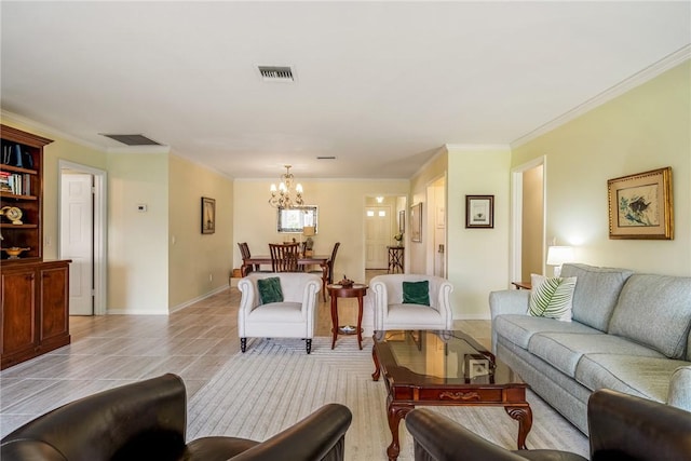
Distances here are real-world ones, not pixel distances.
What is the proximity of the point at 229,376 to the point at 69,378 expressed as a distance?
1.34 metres

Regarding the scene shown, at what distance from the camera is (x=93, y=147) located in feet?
16.8

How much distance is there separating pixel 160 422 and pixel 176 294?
473cm

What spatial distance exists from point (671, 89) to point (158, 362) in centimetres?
480

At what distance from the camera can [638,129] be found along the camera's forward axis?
9.48ft

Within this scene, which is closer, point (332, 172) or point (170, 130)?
point (170, 130)

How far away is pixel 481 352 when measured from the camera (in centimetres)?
252

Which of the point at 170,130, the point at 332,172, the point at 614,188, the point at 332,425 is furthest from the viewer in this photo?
the point at 332,172

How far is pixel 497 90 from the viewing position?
10.2 feet

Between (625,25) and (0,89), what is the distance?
474 centimetres

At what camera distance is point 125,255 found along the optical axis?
543 cm

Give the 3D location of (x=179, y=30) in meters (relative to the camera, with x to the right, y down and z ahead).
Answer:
(-1.01, -1.21, 2.20)

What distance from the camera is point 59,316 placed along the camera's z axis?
3.88 metres

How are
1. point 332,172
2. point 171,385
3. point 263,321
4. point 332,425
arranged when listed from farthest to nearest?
point 332,172, point 263,321, point 171,385, point 332,425

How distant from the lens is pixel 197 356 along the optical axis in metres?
3.63

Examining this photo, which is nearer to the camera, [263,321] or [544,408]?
[544,408]

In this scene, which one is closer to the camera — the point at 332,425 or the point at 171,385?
the point at 332,425

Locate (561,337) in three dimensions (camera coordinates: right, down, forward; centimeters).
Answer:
(150, 74, 250)

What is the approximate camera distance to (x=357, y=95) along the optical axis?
10.6ft

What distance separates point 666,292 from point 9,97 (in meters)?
5.47

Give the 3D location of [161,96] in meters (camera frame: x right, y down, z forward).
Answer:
(-1.67, -1.21, 3.28)

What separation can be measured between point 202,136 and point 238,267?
4.21 meters

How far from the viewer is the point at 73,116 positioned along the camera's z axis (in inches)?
152
